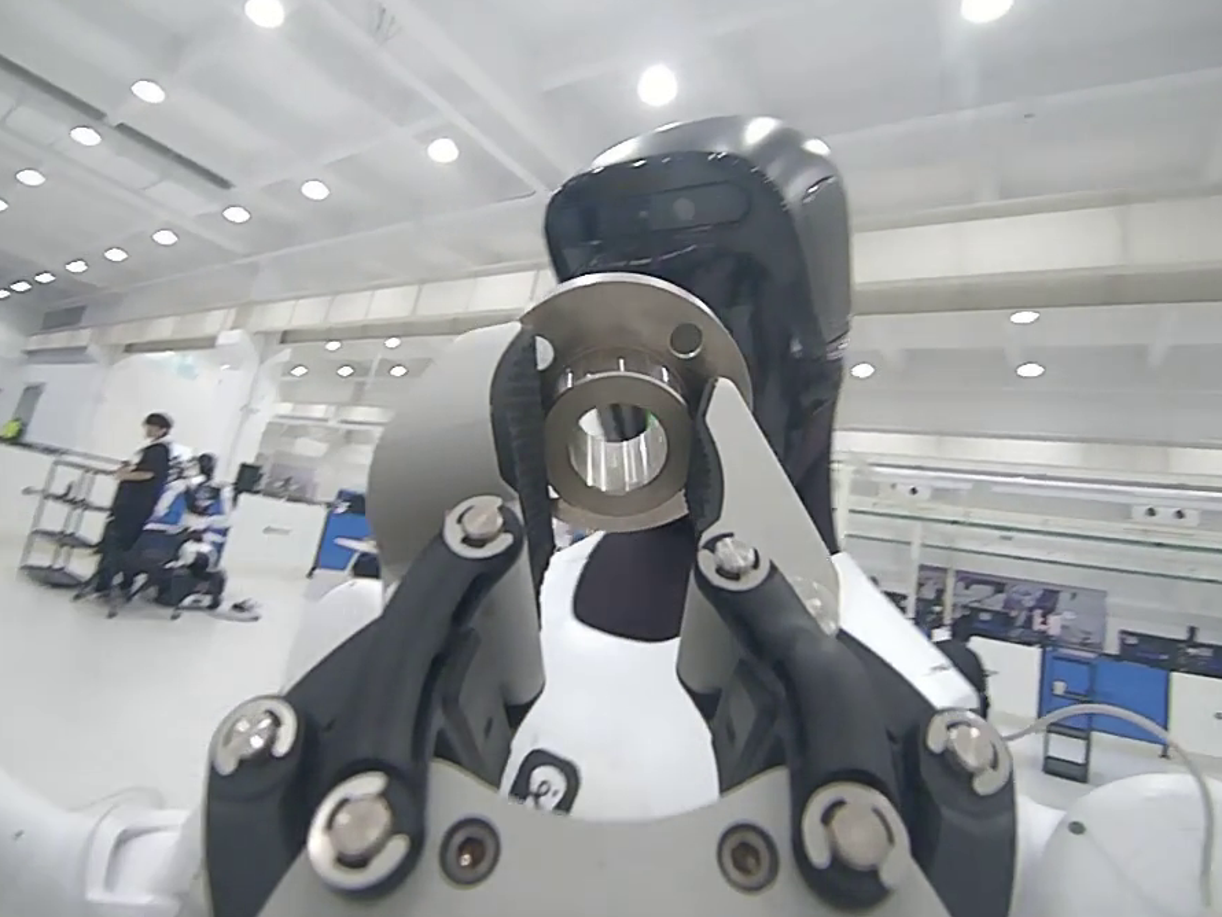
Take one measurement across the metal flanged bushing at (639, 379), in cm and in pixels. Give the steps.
Real size ≈ 5.3 cm
Endpoints: (622, 274), (664, 522)
Size in pixels = √((664 − 622)² + (522 − 274)²) = 252 px
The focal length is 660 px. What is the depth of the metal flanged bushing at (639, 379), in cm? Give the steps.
Depth = focal length × real size ÷ size in pixels = 660 × 5.3 ÷ 252 = 13.9 cm
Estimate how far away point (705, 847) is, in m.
0.061
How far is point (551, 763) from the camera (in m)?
0.283
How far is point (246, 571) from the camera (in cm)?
657.4
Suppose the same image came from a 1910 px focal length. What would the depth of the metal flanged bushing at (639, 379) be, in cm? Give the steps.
Depth = focal length × real size ÷ size in pixels = 1910 × 5.3 ÷ 252 = 40.2 cm
